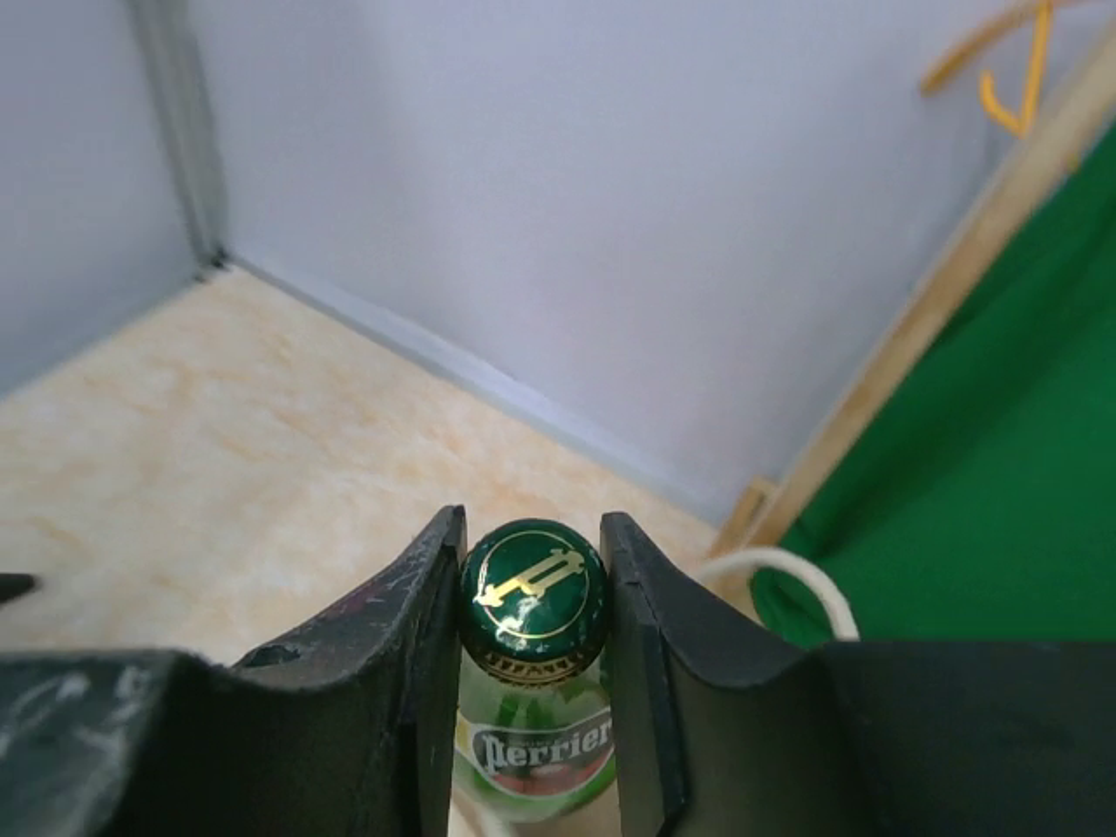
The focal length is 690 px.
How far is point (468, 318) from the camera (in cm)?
69.2
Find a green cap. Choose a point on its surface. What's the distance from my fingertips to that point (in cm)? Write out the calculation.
Where the fingertips would meet: pixel (540, 517), depth: about 14.9 cm
Green cap: pixel (532, 576), depth: about 11.5 cm
Forward = object depth - fingertip depth = 11.5 - 14.9 = -3.4 cm
Right of the fingertips: about -0.1 cm
Down from the fingertips: about 0.5 cm
Straight-line distance = sqrt(forward^2 + right^2 + down^2) = sqrt((-3.4)^2 + (-0.1)^2 + 0.5^2) = 3.4 cm
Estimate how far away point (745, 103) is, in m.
0.448
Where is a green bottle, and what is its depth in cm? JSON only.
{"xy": [532, 741], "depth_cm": 13.4}
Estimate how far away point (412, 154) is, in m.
0.602
